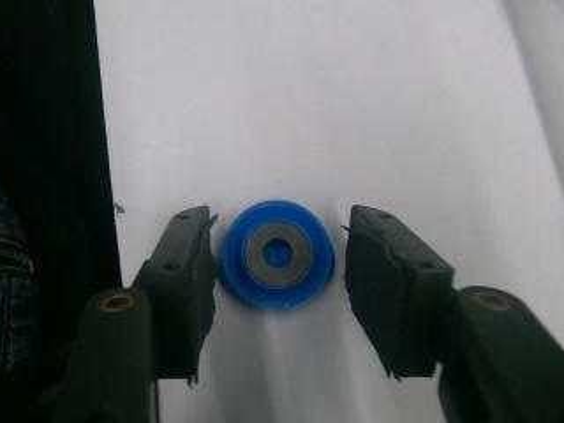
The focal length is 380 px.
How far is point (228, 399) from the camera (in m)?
0.104
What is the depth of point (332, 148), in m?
0.116
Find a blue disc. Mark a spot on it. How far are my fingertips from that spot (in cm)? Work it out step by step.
Where the fingertips would meet: at (276, 233), depth ≈ 11.2 cm
Blue disc: at (275, 254), depth ≈ 10.4 cm
Forward = object depth - fingertip depth = 10.4 - 11.2 = -0.8 cm
Right of the fingertips ≈ -0.1 cm
Down from the fingertips ≈ 0.5 cm
Distance = √(forward² + right² + down²) = √((-0.8)² + (-0.1)² + 0.5²) = 0.9 cm
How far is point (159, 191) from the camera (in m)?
0.114
